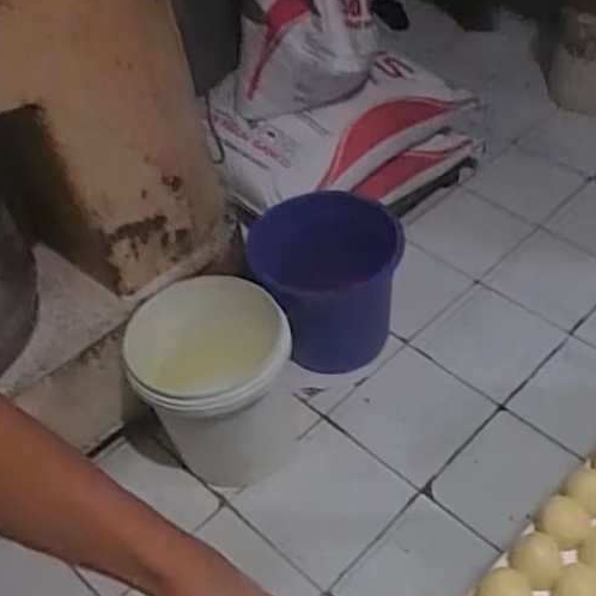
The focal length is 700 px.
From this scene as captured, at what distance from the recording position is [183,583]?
42.4cm

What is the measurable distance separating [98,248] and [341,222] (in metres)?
0.498

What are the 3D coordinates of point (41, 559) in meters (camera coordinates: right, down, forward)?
(-0.491, 0.507, 1.392)

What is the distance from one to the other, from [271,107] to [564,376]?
3.381 feet

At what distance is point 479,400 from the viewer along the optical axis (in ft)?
5.168

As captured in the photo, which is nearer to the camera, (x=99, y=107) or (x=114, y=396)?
(x=99, y=107)

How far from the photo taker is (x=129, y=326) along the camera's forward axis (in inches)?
60.70

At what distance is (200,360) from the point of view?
1.536 meters

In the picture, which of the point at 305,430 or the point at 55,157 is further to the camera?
the point at 305,430

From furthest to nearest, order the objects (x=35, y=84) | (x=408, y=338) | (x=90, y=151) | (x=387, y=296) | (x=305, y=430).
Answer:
(x=408, y=338) > (x=305, y=430) > (x=387, y=296) > (x=90, y=151) > (x=35, y=84)

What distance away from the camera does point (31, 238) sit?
1442 millimetres

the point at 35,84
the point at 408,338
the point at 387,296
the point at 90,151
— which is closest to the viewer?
the point at 35,84

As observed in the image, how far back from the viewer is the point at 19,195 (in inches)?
52.93

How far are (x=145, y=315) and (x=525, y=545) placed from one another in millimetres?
1102

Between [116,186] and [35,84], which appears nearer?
[35,84]

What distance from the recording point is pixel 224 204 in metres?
1.846

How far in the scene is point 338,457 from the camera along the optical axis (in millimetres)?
1593

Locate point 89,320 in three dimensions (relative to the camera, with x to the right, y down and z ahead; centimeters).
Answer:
(-43.1, 5.1, 154.4)

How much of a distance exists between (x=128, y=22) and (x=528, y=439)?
1116mm

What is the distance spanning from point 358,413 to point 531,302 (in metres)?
0.592

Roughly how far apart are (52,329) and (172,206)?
365mm

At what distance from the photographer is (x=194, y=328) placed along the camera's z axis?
1.527 meters

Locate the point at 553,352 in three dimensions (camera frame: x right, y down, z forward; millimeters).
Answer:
(654, 139, 1732)
